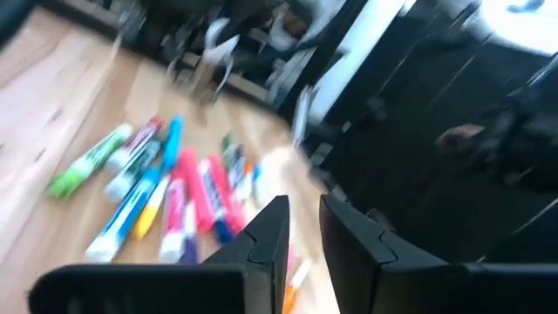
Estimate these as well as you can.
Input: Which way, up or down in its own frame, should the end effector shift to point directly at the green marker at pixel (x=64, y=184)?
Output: down
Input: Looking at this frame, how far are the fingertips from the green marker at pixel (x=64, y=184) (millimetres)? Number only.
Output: 226
